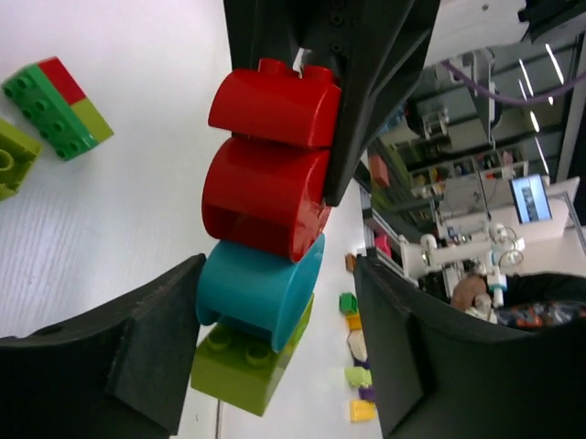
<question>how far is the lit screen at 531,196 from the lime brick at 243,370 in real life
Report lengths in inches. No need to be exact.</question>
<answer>128 inches</answer>
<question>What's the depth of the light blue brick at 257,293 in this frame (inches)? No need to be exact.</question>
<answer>5 inches</answer>
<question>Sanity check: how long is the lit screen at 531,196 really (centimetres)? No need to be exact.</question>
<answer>37 centimetres</answer>
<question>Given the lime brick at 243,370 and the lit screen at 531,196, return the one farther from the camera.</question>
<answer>The lit screen</answer>
